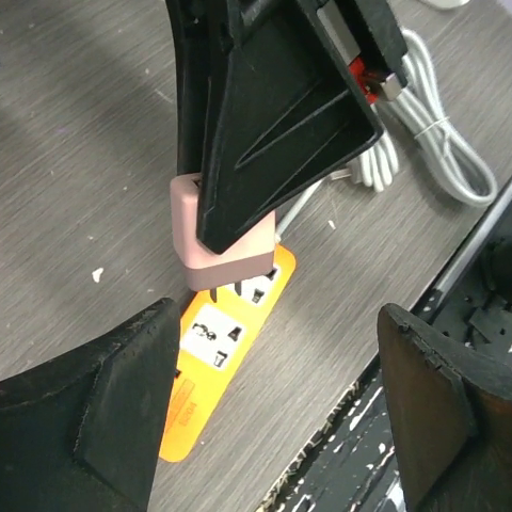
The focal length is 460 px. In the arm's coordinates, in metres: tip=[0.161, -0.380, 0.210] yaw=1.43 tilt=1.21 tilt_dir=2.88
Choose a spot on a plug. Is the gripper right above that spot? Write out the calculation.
Plug: pixel (213, 271)
Where the gripper would land: (207, 363)
Gap right in the picture ≈ -0.015 m
Gap up in the picture ≈ 0.026 m
Picture right, in the arm's axes = (cos(yaw), sin(yaw)) = (cos(1.43), sin(1.43)) = (0.140, 0.990)
Picture up, in the arm's axes = (-sin(yaw), cos(yaw)) = (-0.990, 0.140)
Move = gap right * picture right + gap up * picture up = -0.015 * (0.140, 0.990) + 0.026 * (-0.990, 0.140) = (-0.028, -0.011) m
Goal = tip + move = (0.161, -0.380) + (-0.028, -0.011) = (0.133, -0.391) m
Length of the move = sqrt((-0.028)^2 + (-0.011)^2) = 0.030 m
Lined up (within 0.02 m)? 0.030 >= 0.02, so no
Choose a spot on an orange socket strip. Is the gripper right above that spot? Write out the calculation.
Orange socket strip: pixel (223, 324)
Where the gripper would land: (207, 363)
Gap right in the picture ≈ 0.009 m
Gap up in the picture ≈ 0.025 m
Picture right, in the arm's axes = (cos(yaw), sin(yaw)) = (cos(1.43), sin(1.43)) = (0.140, 0.990)
Picture up, in the arm's axes = (-sin(yaw), cos(yaw)) = (-0.990, 0.140)
Move = gap right * picture right + gap up * picture up = 0.009 * (0.140, 0.990) + 0.025 * (-0.990, 0.140) = (-0.023, 0.012) m
Goal = tip + move = (0.161, -0.380) + (-0.023, 0.012) = (0.138, -0.368) m
Length of the move = sqrt((-0.023)^2 + 0.012^2) = 0.026 m
Lined up (within 0.02 m)? 0.026 >= 0.02, so no
